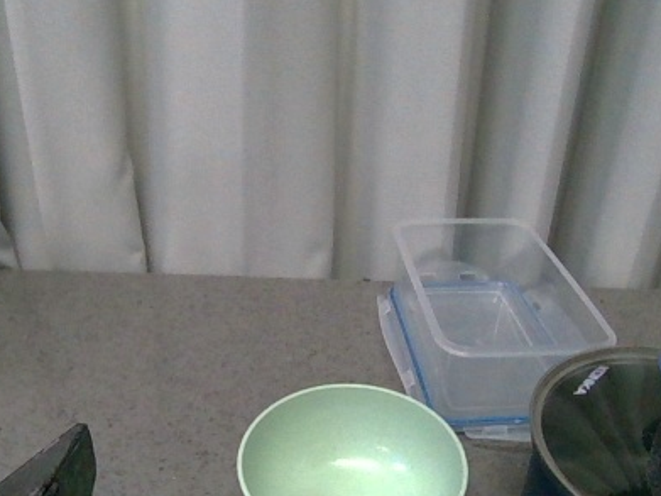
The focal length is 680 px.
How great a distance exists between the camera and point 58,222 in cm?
66.6

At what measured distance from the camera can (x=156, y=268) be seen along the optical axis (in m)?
0.711

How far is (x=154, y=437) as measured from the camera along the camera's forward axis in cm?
48.5

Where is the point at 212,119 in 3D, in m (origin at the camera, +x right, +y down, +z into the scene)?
(-0.108, -0.116, 0.618)

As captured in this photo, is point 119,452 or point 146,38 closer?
point 119,452

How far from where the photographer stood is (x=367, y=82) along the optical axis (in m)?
0.622

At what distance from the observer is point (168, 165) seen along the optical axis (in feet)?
2.125

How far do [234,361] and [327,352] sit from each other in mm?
81

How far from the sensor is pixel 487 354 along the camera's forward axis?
1.522 feet

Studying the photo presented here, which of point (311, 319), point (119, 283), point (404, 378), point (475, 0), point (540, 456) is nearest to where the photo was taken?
point (540, 456)

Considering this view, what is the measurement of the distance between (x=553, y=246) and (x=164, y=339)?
1.349ft

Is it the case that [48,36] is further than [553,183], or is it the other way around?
[553,183]

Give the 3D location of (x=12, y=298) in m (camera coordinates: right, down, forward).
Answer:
(-0.318, 0.051, 0.658)

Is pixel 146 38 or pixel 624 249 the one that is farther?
pixel 624 249

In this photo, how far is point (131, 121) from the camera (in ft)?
2.073

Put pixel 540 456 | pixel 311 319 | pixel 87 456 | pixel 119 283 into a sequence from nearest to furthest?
pixel 87 456 → pixel 540 456 → pixel 311 319 → pixel 119 283

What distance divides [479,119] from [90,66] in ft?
1.179

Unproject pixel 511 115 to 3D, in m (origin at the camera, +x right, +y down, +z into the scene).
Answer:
(0.169, -0.123, 0.646)

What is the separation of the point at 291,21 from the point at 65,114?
21.8 cm

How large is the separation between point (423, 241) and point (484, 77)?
6.50 inches

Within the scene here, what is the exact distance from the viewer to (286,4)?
0.570m

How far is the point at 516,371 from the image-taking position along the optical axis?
47.8 centimetres

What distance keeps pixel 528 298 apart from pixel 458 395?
0.697 ft
